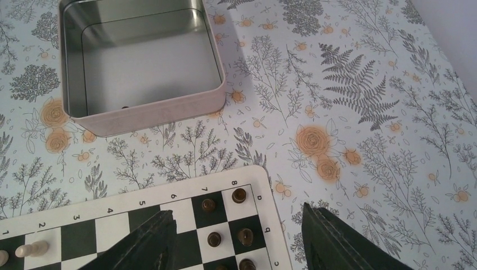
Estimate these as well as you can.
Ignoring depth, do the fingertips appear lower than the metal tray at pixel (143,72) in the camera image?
yes
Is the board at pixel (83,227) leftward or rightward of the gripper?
left
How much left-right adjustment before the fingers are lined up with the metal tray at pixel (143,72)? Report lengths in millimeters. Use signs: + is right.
-146
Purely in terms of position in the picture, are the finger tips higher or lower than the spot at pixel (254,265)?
higher
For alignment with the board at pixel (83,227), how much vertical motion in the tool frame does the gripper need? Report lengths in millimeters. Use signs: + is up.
-139
